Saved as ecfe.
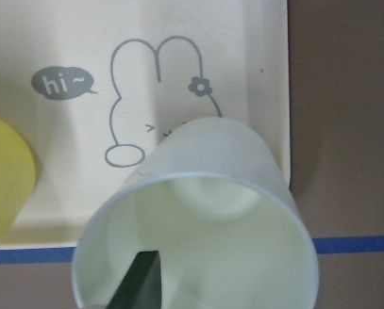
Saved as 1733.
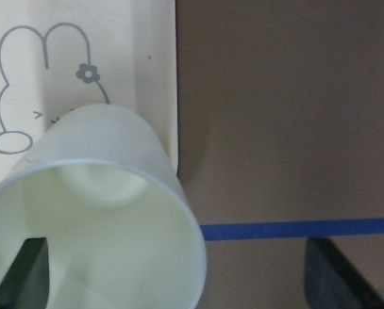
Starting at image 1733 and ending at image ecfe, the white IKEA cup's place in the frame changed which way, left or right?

Right.

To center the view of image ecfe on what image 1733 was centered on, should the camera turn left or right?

Right.

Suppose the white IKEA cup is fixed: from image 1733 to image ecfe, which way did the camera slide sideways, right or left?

Left.

